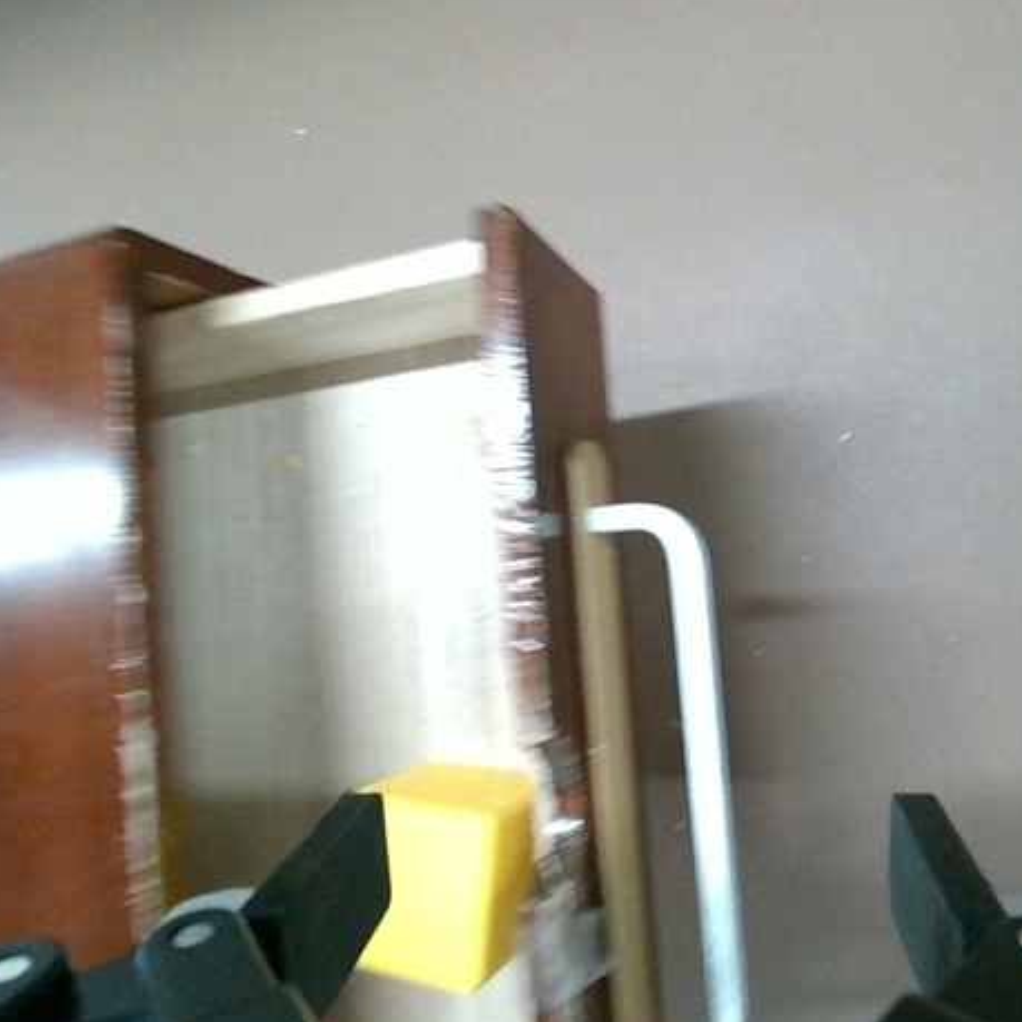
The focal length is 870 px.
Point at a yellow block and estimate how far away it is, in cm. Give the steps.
Location: (457, 818)
Endpoints: (445, 989), (448, 764)
Size in pixels = √((448 - 445)² + (989 - 764)²) = 225 px
Real size ≈ 6.8 cm
Depth = focal length × real size / size in pixels = 870 × 6.8 / 225 = 26.3 cm
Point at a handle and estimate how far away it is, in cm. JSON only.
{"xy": [684, 551], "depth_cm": 24.9}
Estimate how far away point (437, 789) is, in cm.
26.9
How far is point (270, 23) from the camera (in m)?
0.493
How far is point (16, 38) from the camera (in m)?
0.565
